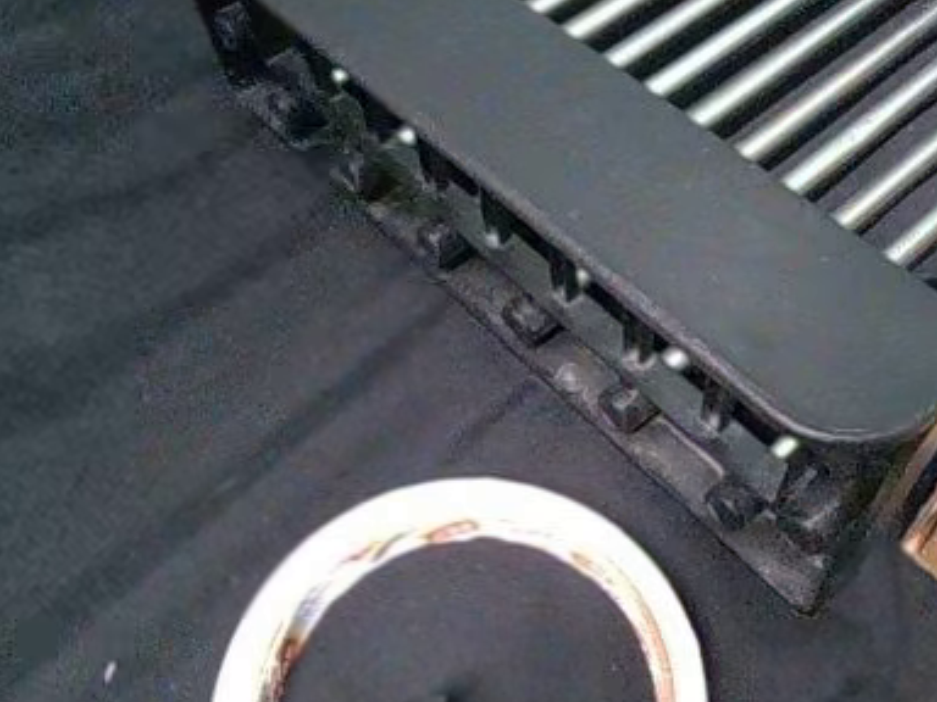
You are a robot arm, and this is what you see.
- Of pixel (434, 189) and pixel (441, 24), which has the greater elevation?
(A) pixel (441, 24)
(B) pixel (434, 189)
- A
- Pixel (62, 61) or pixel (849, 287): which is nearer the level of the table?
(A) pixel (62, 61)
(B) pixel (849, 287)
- A
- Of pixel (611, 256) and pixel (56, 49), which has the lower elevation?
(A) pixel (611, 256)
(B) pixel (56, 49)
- B
